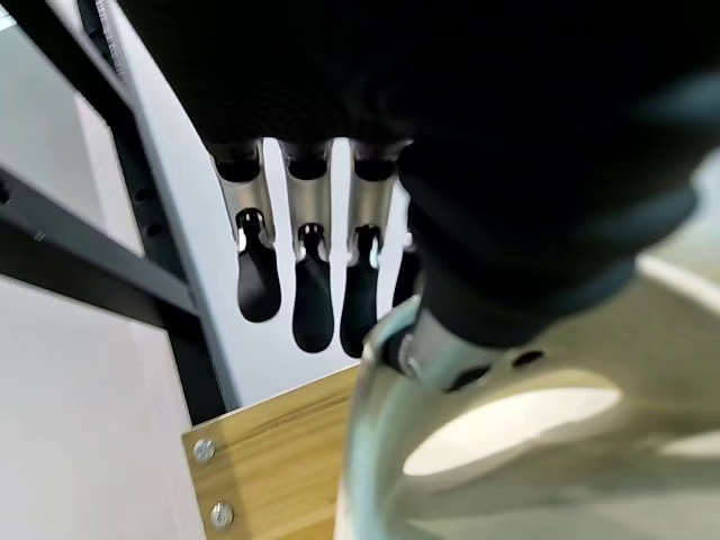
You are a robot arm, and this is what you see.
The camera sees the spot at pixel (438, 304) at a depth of 8.2 centimetres.
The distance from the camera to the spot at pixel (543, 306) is 6.9 centimetres.
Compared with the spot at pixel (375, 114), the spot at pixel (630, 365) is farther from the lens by 8.0 centimetres.
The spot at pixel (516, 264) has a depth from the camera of 6.1 centimetres.
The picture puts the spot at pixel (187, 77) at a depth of 6.9 centimetres.
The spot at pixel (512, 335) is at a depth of 7.9 centimetres.
